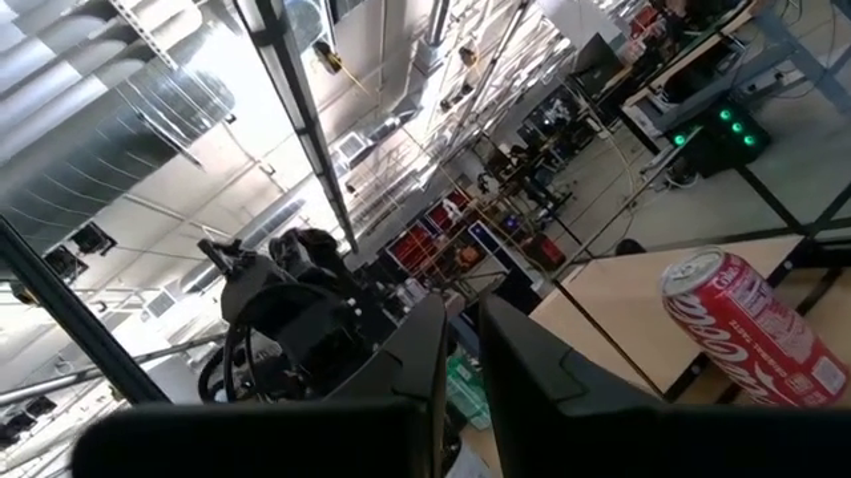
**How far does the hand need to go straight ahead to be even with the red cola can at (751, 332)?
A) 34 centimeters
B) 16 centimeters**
B

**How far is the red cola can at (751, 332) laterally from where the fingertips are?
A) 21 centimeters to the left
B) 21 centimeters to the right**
B

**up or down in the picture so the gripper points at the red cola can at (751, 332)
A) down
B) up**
A

